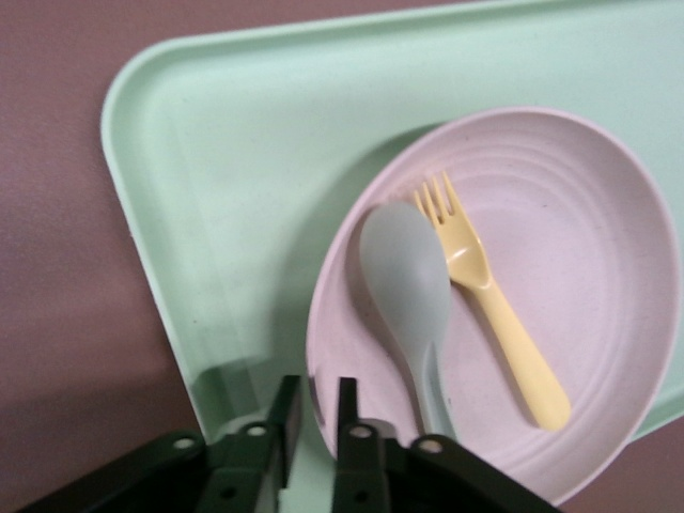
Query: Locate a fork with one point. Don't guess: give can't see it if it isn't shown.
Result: (x=492, y=310)
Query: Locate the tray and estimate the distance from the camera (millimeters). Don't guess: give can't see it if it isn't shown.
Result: (x=234, y=160), 160 mm
